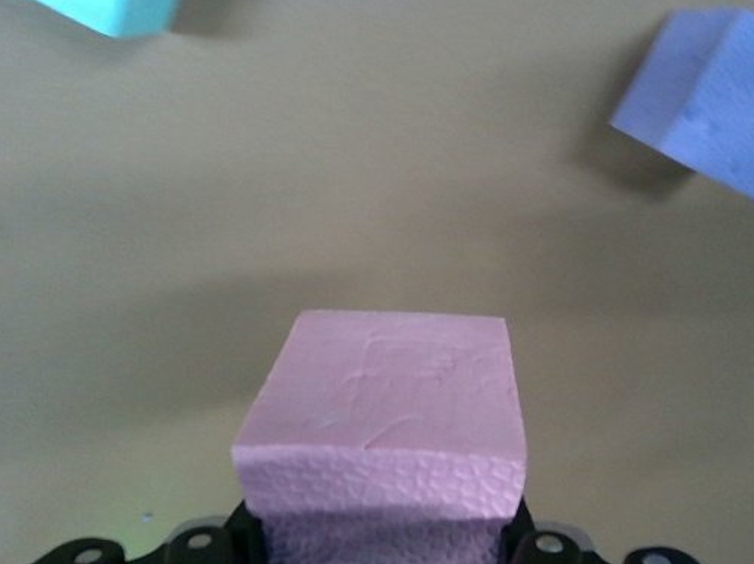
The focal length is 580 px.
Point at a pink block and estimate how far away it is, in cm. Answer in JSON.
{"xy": [380, 446], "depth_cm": 11.6}
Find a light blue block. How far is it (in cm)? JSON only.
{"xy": [733, 98], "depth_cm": 22.8}
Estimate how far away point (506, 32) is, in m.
0.271
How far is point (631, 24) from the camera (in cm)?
27.2
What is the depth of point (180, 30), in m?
0.262
